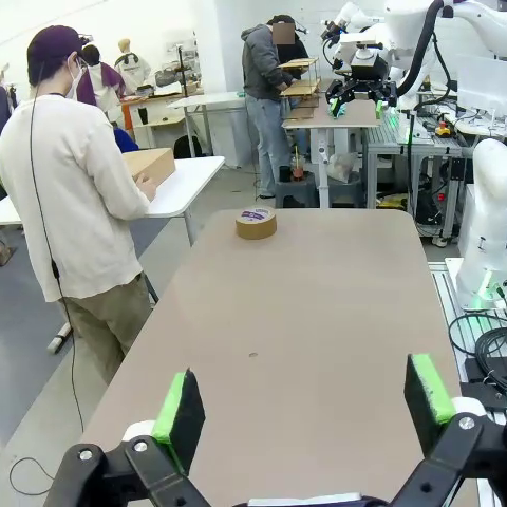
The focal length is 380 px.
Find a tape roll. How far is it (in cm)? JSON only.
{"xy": [256, 224], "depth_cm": 97.3}
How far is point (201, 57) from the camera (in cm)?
358.4
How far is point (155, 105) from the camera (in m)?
3.846
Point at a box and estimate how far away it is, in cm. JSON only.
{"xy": [154, 163], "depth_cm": 136.0}
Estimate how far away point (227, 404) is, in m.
0.576
